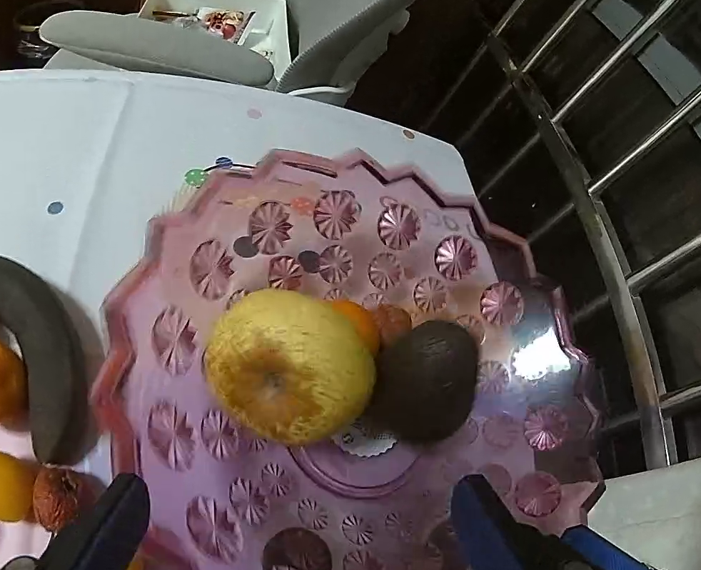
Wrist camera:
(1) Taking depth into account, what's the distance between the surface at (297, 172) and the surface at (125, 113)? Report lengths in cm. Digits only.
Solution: 17.3
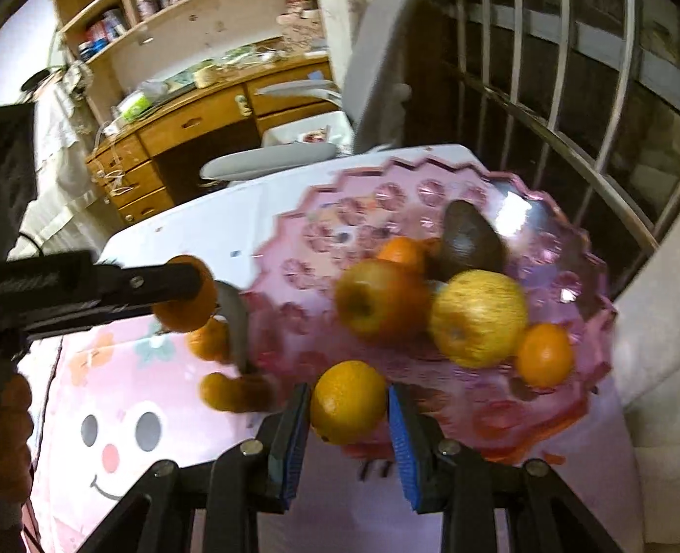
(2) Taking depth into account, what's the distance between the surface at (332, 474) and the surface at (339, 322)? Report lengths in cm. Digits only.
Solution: 11.7
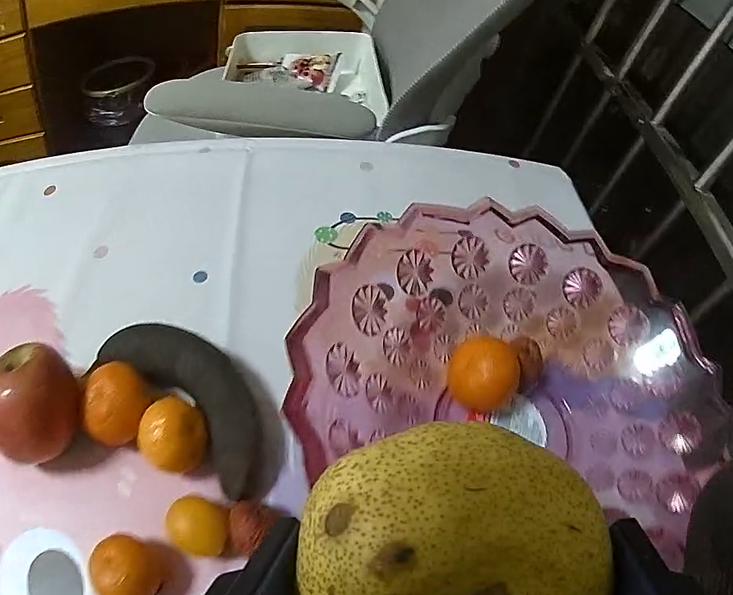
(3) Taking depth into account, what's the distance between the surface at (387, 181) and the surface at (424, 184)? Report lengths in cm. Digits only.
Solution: 3.3
